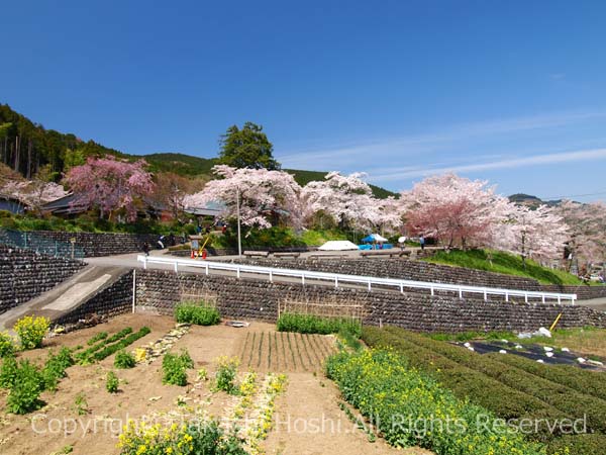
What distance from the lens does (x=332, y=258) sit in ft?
80.9

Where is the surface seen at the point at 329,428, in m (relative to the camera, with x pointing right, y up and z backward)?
(0.44, -3.32, -6.67)

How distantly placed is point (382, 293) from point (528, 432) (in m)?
10.7

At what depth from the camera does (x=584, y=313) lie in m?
21.2

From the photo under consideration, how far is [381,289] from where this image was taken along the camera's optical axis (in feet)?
60.8

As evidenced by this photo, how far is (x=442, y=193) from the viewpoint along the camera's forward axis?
3192cm

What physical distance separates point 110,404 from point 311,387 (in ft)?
13.0

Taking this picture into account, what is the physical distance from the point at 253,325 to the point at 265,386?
24.7 ft

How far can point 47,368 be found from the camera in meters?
8.42

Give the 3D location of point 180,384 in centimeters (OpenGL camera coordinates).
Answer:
(-257, -329, -842)

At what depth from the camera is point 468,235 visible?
3200cm

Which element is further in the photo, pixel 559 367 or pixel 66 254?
pixel 66 254

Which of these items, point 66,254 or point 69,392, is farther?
point 66,254

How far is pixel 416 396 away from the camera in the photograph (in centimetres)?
677

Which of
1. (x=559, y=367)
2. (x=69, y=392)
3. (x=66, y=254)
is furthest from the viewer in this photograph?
(x=66, y=254)

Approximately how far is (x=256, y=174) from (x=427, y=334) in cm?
1928

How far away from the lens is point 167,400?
7.53 meters

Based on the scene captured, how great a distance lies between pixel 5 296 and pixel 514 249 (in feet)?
119

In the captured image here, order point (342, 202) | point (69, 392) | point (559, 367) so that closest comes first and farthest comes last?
point (69, 392)
point (559, 367)
point (342, 202)

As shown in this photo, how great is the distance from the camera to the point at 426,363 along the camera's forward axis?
31.9ft

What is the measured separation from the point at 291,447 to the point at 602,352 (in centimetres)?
1495

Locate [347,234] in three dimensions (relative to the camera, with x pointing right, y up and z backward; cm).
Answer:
(448, -65, -4006)
